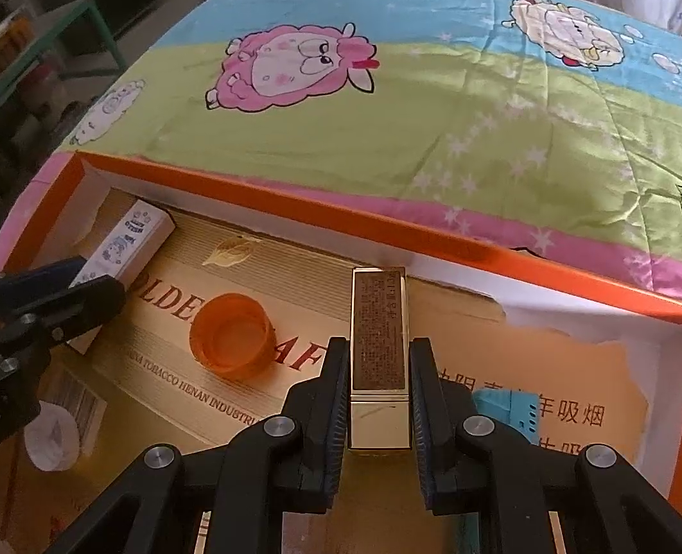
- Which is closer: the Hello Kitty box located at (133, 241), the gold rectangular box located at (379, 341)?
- the gold rectangular box
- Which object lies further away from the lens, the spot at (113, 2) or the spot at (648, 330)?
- the spot at (113, 2)
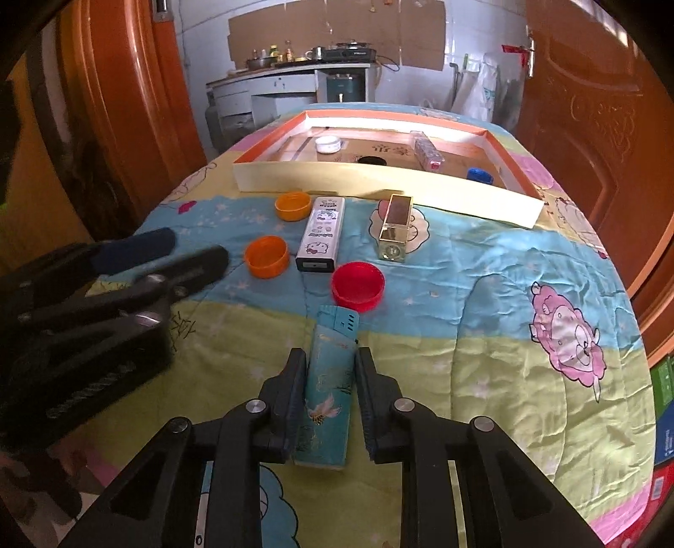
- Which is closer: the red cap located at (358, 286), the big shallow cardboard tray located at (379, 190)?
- the red cap
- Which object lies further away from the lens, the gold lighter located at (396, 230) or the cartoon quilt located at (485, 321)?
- the gold lighter
